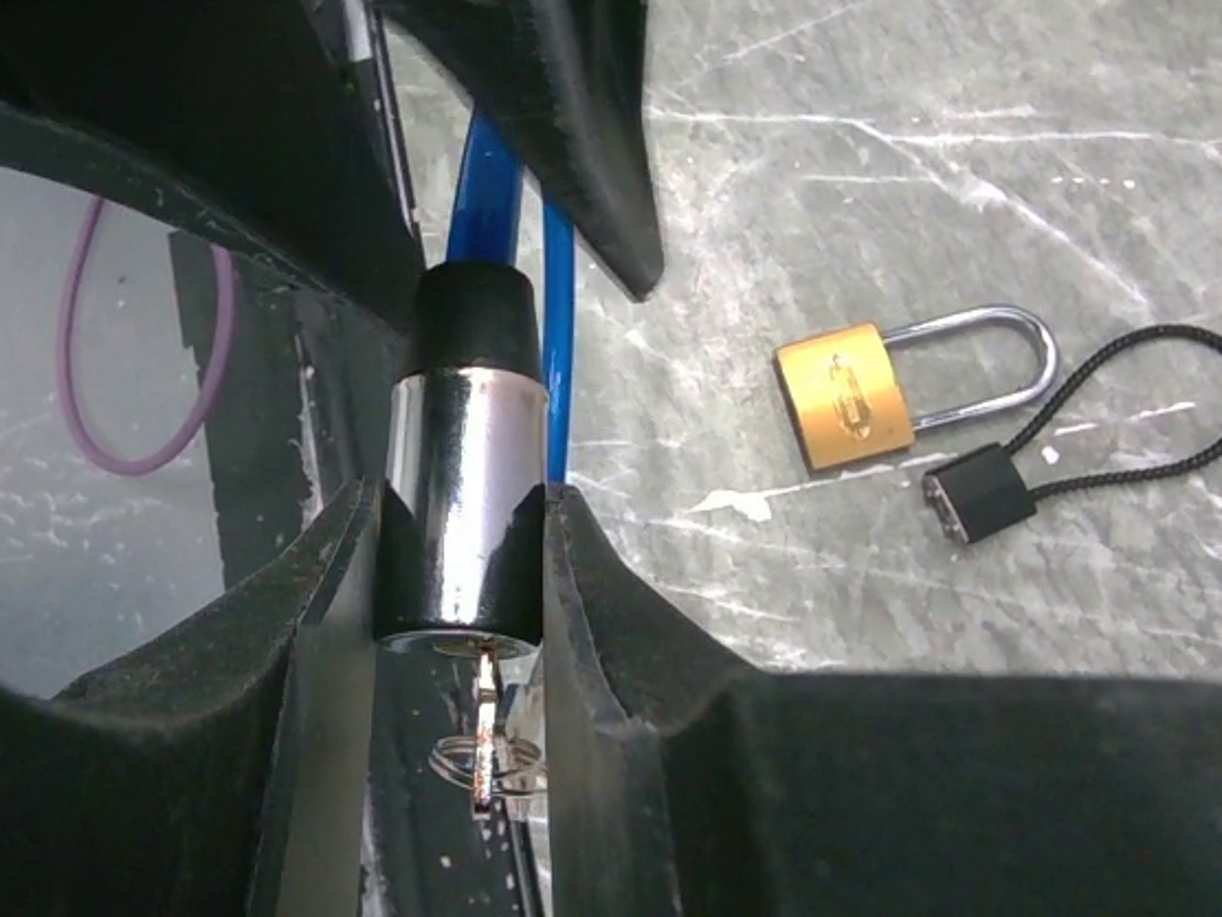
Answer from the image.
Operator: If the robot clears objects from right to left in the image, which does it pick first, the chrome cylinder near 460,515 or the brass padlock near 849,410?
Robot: The brass padlock.
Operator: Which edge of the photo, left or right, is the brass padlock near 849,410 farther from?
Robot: Left.
